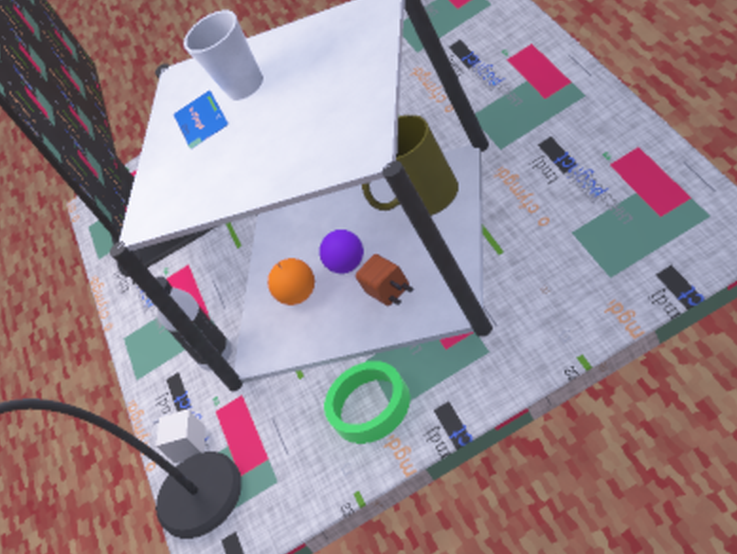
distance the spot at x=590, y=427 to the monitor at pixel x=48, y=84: 1.07 m
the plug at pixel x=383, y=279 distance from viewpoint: 1.40 m
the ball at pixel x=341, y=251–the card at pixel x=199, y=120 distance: 0.24 m
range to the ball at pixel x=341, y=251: 1.46 m
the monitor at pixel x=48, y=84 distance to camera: 1.52 m
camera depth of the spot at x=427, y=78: 1.70 m
